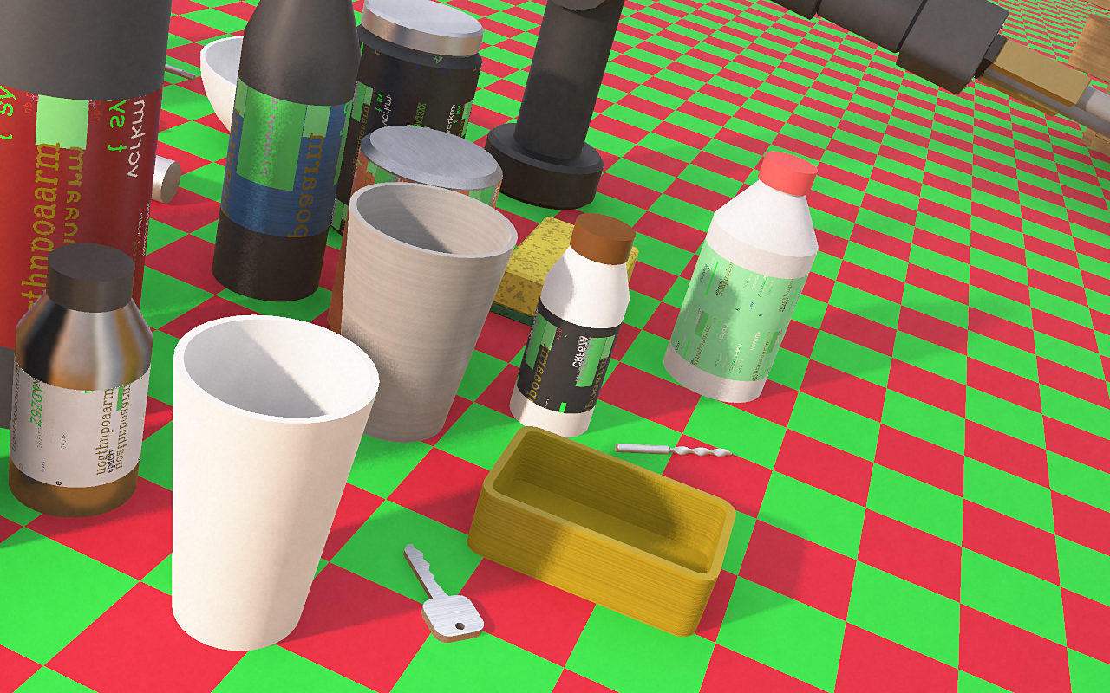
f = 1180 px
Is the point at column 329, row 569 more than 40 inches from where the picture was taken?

no

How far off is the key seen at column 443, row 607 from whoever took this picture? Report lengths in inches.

18.3

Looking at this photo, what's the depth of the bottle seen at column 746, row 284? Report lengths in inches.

25.5

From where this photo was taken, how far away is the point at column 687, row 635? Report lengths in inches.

19.4

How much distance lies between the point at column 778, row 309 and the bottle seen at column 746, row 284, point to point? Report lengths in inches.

1.0

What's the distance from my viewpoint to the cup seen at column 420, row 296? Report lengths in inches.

20.3

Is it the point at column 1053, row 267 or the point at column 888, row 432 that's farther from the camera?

point at column 1053, row 267

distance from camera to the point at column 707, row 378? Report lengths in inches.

26.7

